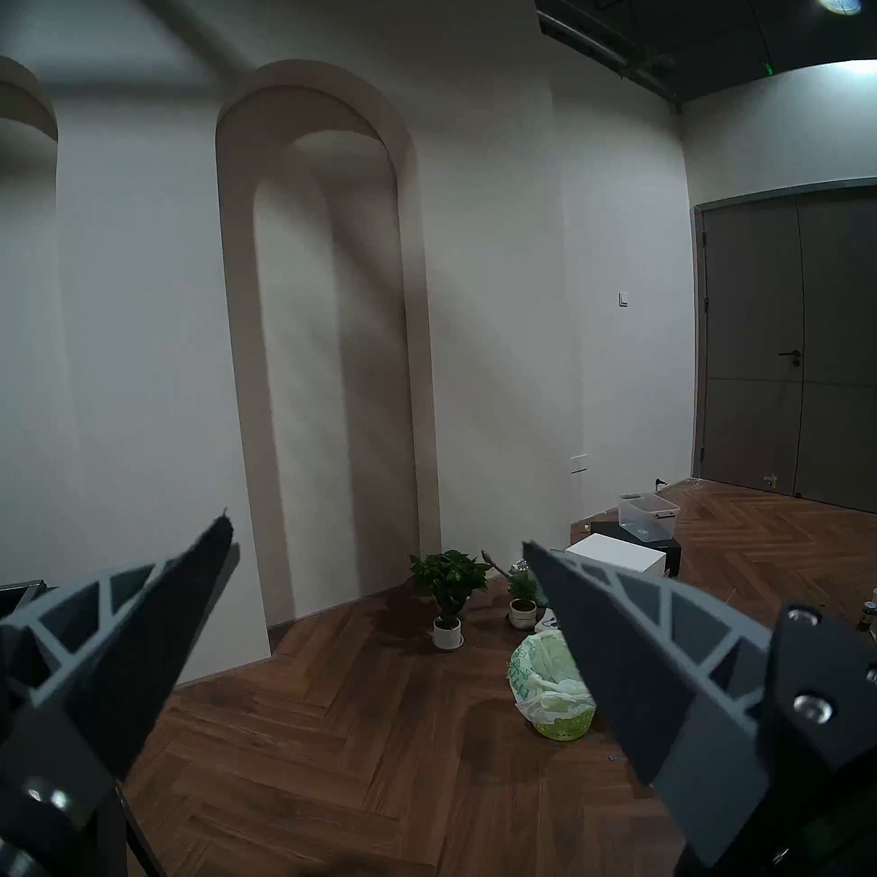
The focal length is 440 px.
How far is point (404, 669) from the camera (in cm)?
146.6
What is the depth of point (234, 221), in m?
1.568
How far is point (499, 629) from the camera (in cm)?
164.8
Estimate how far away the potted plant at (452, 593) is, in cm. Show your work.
True size ≈ 35.9 cm
Endpoints: (447, 551), (460, 645)
Size in the image = √((460 − 447)² + (645 − 551)²) = 95 px
Depth = focal length × true size / size in the image = 440 × 35.9 / 95 = 166.3 cm
